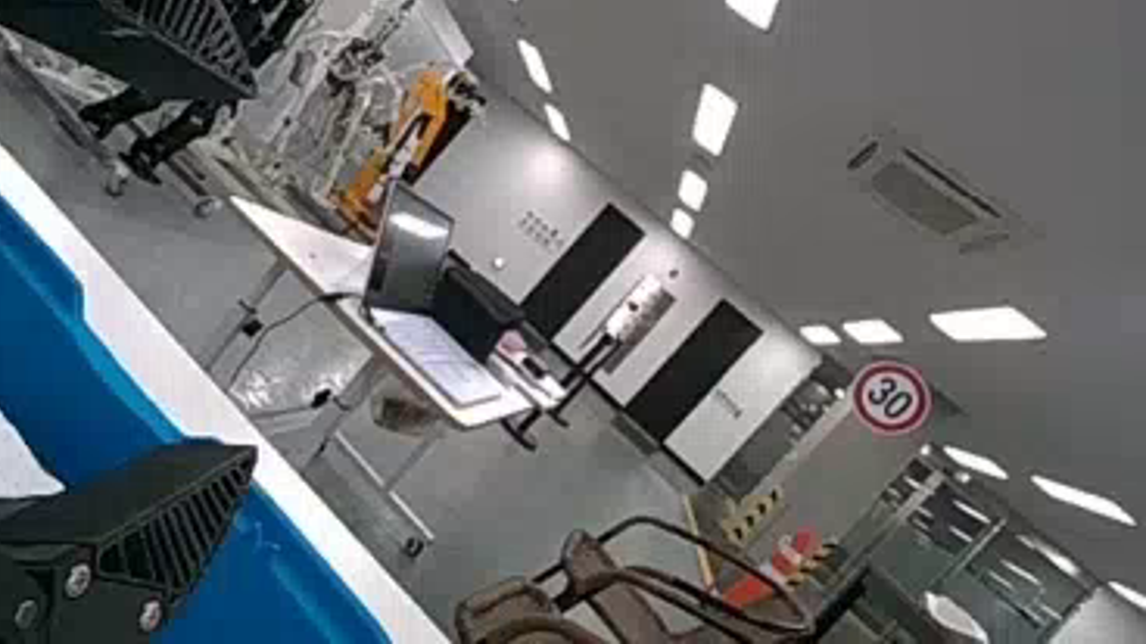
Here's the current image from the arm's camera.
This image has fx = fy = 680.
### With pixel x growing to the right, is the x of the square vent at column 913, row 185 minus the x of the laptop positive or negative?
Positive

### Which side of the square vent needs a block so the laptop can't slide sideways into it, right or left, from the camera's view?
Left

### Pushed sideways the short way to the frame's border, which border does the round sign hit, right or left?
Right

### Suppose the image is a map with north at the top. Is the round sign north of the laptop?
No

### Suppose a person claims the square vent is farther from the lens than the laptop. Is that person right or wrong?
Right

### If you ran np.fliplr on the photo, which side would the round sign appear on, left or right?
Left

